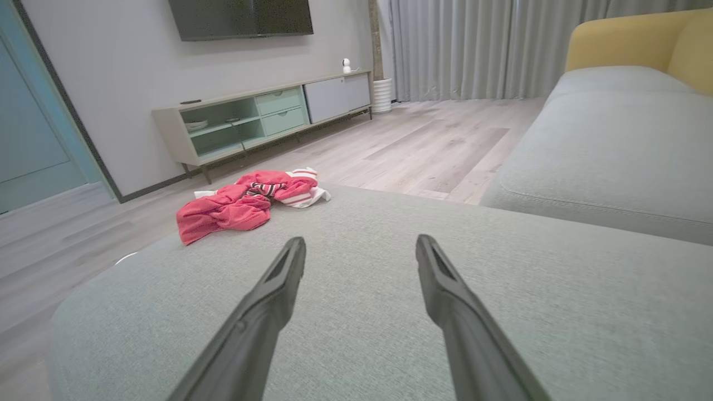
**Question:** Depth of the dark TV @ x=239, y=17 from the viewer? No need to be exact. Reply in plain English.
**Answer:** 6 feet from the camera.

**Question:** Depth of the white pot @ x=382, y=94 from the viewer? No need to be exact. Reply in plain English.
**Answer:** Estimated at 10 feet.

**Question:** I want the one farther from the camera, the spot at x=563, y=53 or the spot at x=309, y=83. Reply in plain English.
**Answer:** The spot at x=563, y=53 is further away.

**Question:** Which is nearest the camera out of the spot at x=347, y=53 and the spot at x=162, y=375? Reply in plain English.
**Answer:** The spot at x=162, y=375, I think.

**Question:** How far is the spot at x=134, y=230 from where the picture was taken? No need to be exact. Reply in plain English.
**Answer:** Maybe 5 feet.

**Question:** Where along the depth axis is the spot at x=149, y=18, counting from the camera? No need to be exact. Reply in plain English.
**Answer:** Maybe 5 feet.

**Question:** What depth does the camera see the spot at x=68, y=71 at? No need to be exact. Reply in plain English.
**Answer:** Somewhere near 5 feet.

**Question:** Straight-line distance, the dark TV @ x=239, y=17 to the white pot @ x=382, y=94? No need to be exact. Reply in plain English.
**Answer:** My estimate is 5 feet.

